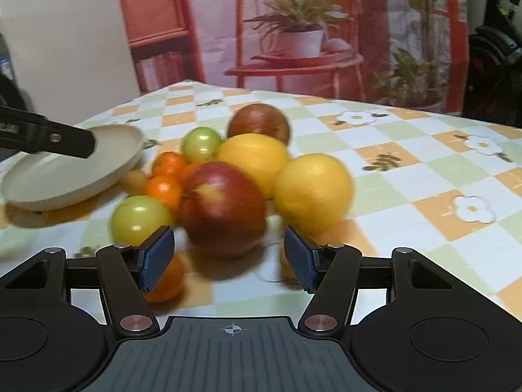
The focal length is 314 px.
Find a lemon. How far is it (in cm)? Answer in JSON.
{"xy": [313, 192], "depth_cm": 20.2}
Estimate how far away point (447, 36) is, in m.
0.918
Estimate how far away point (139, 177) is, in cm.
29.4
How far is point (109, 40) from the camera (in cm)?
118.6
